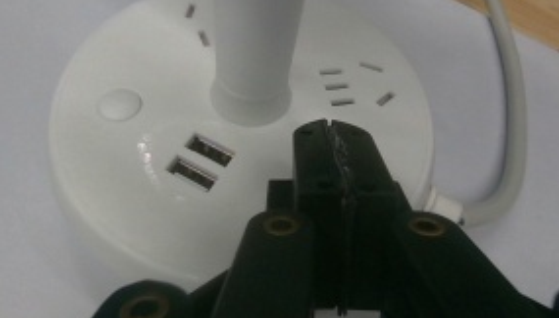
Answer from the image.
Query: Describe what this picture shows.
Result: A black gripper is in front of a round white base with power outlet slots, two USB ports, a button, an upright post and a thick cord, on a pale surface.
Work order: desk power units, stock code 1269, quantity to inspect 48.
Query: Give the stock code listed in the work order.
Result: 1269
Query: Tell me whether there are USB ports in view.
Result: Yes, there are USB ports in view.
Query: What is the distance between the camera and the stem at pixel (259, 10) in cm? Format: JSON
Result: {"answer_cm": 9.3}
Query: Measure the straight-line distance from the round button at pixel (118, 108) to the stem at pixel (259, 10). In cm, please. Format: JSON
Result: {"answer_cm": 5.5}
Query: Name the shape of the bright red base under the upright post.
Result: Round, but it's white, not red.
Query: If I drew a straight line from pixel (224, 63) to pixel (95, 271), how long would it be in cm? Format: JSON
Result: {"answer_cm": 7.2}
